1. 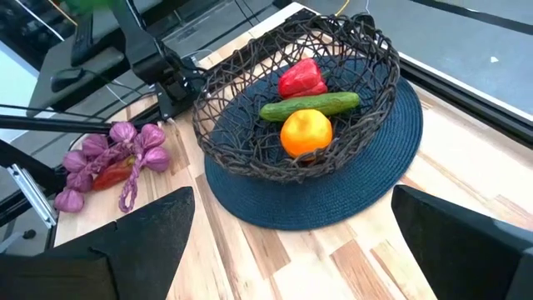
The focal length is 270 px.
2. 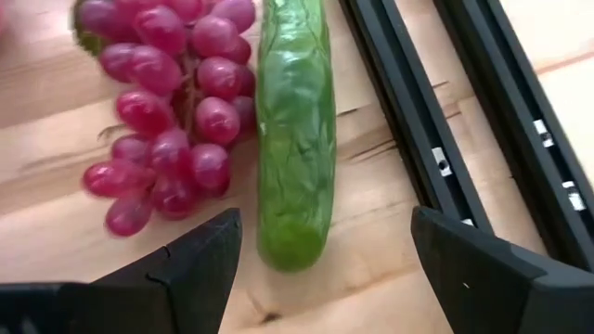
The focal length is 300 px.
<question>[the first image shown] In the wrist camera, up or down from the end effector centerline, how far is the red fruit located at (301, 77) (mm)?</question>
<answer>10 mm up</answer>
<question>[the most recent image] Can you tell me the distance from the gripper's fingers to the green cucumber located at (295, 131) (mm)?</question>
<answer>40 mm</answer>
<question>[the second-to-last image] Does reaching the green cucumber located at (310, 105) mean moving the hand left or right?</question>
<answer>right</answer>
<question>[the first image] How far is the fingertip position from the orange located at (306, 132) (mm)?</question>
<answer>274 mm</answer>
